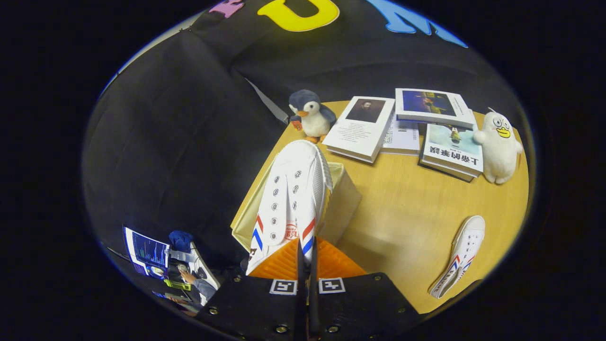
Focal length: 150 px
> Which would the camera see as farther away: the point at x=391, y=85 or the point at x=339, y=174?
The point at x=391, y=85 is farther.
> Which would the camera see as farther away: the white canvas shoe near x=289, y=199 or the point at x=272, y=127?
The point at x=272, y=127 is farther.
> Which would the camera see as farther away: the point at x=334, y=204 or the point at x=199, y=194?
The point at x=199, y=194 is farther.
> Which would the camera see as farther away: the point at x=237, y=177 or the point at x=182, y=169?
The point at x=237, y=177 is farther.
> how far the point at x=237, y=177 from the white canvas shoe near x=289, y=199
96.4 centimeters or so.
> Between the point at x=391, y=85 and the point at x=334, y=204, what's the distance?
Best guess: 61.8 centimeters.
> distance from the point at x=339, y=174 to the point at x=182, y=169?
My estimate is 88.2 centimeters.
